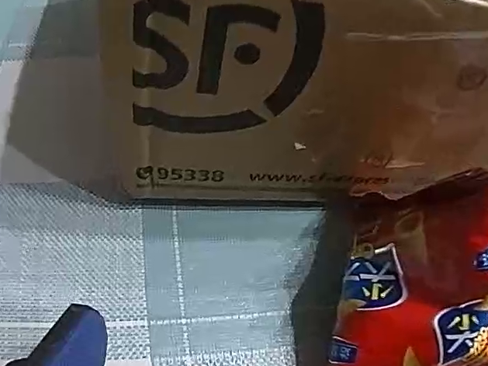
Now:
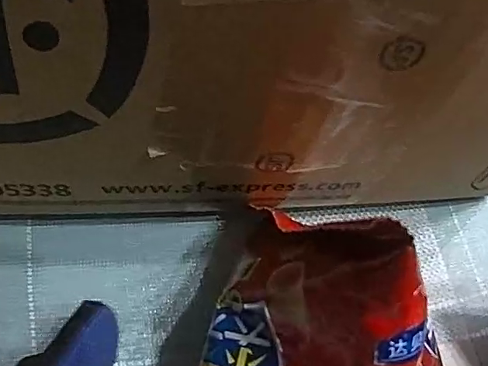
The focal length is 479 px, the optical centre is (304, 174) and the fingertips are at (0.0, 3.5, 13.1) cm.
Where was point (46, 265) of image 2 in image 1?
[190, 240]
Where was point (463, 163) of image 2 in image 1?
out of view
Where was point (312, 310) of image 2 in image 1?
[430, 244]
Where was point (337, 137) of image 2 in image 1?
[423, 141]
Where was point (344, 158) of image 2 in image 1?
[426, 158]
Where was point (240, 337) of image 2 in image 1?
[372, 276]
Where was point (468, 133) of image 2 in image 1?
out of view
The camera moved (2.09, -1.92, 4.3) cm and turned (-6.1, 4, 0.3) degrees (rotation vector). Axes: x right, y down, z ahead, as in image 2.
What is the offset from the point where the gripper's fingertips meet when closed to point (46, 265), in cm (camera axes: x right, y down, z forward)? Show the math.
In image 1: (190, 240)
Lens distortion: too large to triangulate
Depth by eye ≈ 11.7 cm
Right of the camera ≈ -7.2 cm
Down from the camera ≈ 2.5 cm
Offset = (right, down, depth) − fingertips = (-7.2, 2.5, 11.7) − (0.0, 3.5, 13.1) = (-7.2, -1.0, -1.4) cm
Between the fingers? no
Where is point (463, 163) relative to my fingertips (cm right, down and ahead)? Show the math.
In image 1: out of view, so can't triangulate
Depth by eye ≈ 14.4 cm
Right of the camera ≈ 5.0 cm
Down from the camera ≈ -0.4 cm
Offset = (right, down, depth) − fingertips = (5.0, -0.4, 14.4) − (0.0, 3.5, 13.1) = (5.0, -3.9, 1.3) cm
Between the fingers? no
